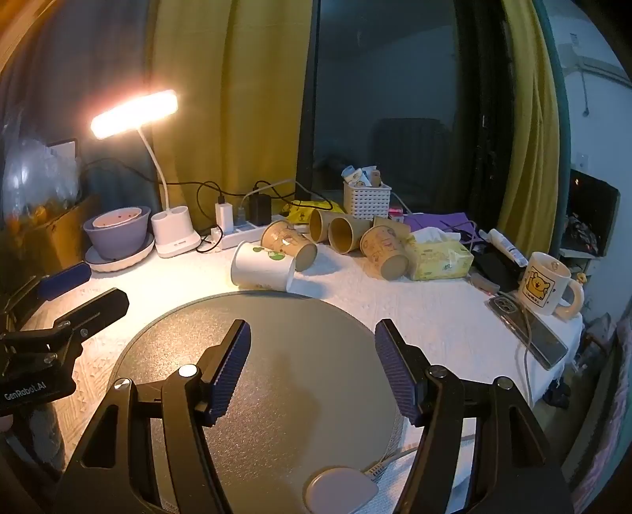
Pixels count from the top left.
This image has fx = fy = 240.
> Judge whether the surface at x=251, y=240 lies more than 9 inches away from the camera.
yes
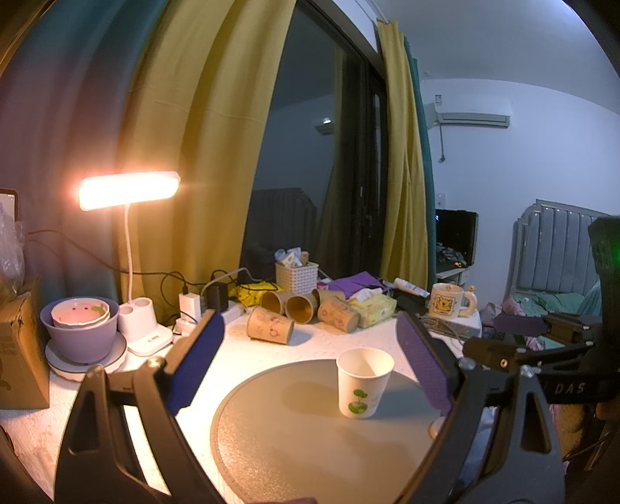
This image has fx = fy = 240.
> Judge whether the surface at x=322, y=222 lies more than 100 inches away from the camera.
no
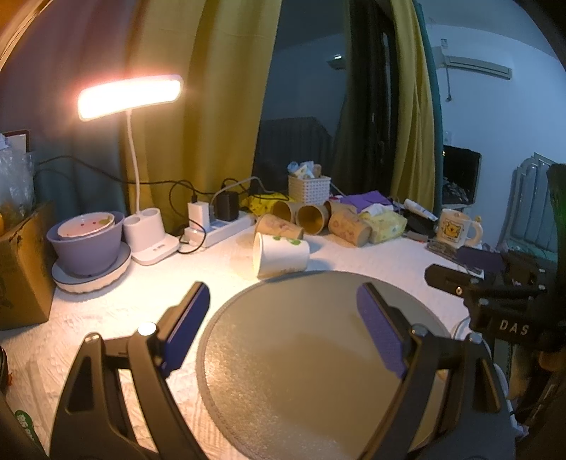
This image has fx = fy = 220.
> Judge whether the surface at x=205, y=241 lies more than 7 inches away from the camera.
yes
